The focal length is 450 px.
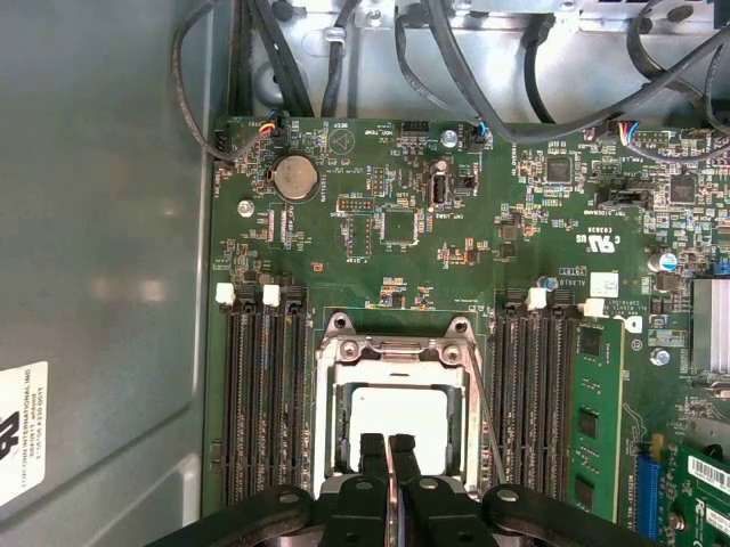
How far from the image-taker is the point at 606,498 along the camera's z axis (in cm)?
17.8

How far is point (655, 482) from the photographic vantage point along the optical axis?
19.7 centimetres

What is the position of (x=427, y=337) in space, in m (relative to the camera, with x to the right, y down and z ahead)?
(0.030, 0.027, 0.209)

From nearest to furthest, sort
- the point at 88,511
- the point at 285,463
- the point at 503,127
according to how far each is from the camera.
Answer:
the point at 88,511 → the point at 503,127 → the point at 285,463

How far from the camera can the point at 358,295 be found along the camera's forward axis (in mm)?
211

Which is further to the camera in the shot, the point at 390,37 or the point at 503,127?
the point at 390,37

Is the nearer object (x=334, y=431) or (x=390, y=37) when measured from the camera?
(x=334, y=431)

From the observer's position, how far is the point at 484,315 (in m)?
0.210

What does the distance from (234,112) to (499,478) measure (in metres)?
0.218

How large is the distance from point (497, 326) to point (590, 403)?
0.049 meters

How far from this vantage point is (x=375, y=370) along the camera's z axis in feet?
0.666

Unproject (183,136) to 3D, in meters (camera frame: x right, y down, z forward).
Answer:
(-0.074, -0.059, 0.187)

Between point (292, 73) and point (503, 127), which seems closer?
point (503, 127)

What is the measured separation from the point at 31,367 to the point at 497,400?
177 mm

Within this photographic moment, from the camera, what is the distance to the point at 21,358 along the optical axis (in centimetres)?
10.3

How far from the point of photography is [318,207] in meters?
0.212

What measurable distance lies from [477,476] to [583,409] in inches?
2.22

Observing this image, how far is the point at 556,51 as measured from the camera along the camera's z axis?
0.738ft

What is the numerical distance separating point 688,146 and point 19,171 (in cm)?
25.8

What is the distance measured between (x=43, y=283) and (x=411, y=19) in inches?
7.91

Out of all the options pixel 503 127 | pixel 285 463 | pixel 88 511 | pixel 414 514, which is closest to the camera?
pixel 414 514

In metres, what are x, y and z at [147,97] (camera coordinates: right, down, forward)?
(-0.075, -0.063, 0.157)

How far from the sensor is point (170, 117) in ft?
0.574
